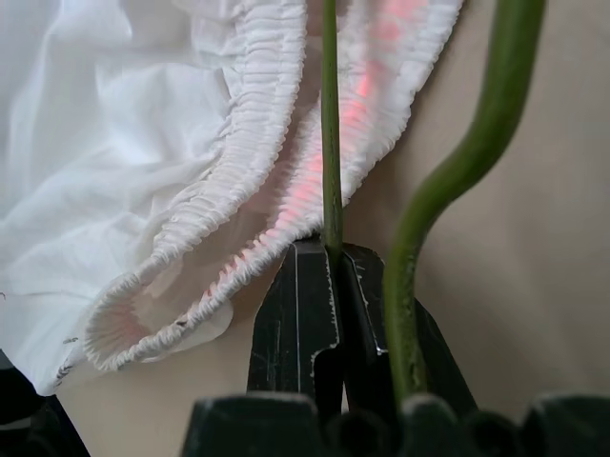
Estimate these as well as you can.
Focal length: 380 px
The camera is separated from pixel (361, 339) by 6.2 cm.
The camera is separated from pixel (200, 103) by 13.2 cm.
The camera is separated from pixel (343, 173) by 9.3 cm.
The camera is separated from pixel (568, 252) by 8.6 cm.
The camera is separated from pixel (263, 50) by 10.6 cm.
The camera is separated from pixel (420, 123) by 9.3 cm.
